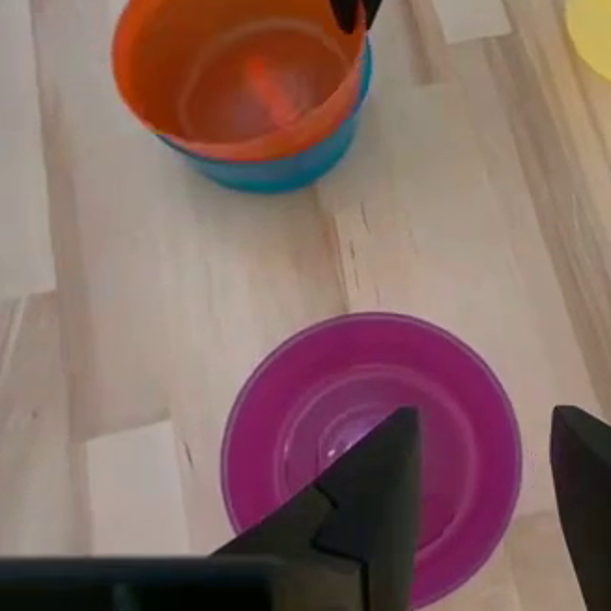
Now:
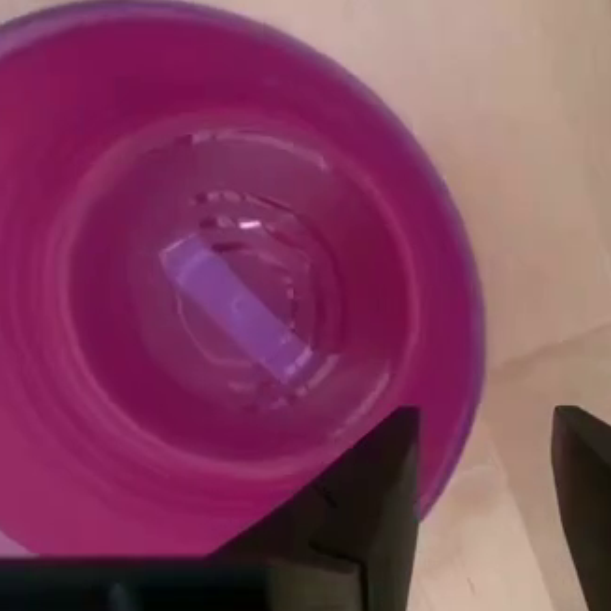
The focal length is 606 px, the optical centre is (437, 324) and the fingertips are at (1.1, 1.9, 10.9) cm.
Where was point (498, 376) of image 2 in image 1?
[517, 524]
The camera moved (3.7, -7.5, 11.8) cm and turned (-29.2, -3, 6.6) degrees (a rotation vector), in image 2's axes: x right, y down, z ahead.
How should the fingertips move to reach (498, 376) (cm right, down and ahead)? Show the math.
In image 1: (517, 524)
Lens distortion: small
With the camera's turn undone = (517, 524) rotated by (29.2, 3, -6.6) degrees = (551, 196)
Shift in y = 196 - 376 = -180 px
Pixels from centre = 196 - 324 = -128 px
Depth = (focal length · move down - pixels from centre · move ahead) / shift = (606 · (-7.5) - (-128) · 11.8) / (-180) = (-4545 - (-1510.4)) / (-180) = -3034.6 / (-180) = 16.9 cm
Right of the camera = (x - centre x) · depth / focal length = (498 - 437) · 16.9 / 606 = 1.7 cm
Down from the camera = (y - centre y) · depth / focal length = (376 - 324) · 16.9 / 606 = 1.5 cm
Offset = (right, down, depth) - fingertips = (1.7, 1.5, 16.9) - (1.1, 1.9, 10.9) = (0.6, -0.4, 6.0) cm
Between the fingers? no
